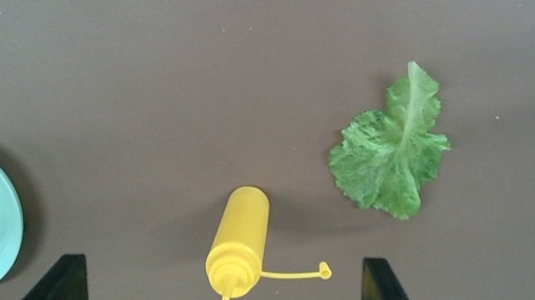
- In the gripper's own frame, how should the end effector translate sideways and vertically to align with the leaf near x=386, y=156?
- Go 147 mm to the right and 40 mm down.
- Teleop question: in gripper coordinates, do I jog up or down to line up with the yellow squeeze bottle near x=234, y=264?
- Move down.
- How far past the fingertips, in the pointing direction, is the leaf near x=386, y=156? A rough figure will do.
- The leaf near x=386, y=156 is 325 mm ahead.
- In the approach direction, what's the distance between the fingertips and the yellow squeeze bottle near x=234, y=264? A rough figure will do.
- Close to 208 mm.
